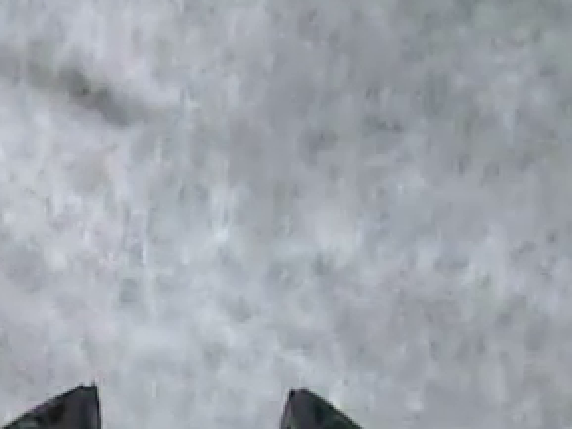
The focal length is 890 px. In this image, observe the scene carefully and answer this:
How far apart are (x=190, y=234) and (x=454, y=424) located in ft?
0.233

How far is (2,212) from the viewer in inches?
6.39

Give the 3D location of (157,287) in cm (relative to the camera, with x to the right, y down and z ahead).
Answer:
(-2.5, 1.4, 17.2)

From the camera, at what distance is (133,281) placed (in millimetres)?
171

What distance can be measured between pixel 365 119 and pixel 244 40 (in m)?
0.026

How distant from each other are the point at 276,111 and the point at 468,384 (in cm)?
7.2

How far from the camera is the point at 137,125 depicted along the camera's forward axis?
15.7cm

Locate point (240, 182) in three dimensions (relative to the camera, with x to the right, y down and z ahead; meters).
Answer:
(-0.008, -0.006, 0.164)

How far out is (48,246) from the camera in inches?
6.55

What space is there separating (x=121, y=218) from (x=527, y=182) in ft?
0.245

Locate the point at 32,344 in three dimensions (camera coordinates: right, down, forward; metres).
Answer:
(-0.051, 0.026, 0.175)

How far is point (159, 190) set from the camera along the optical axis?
16.3 cm

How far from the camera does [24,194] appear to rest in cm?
16.1

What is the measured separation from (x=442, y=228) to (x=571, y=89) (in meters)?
0.032

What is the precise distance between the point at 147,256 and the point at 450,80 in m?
0.063

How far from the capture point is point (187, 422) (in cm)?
18.6

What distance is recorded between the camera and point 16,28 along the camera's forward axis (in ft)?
0.487

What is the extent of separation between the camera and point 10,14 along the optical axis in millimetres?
148
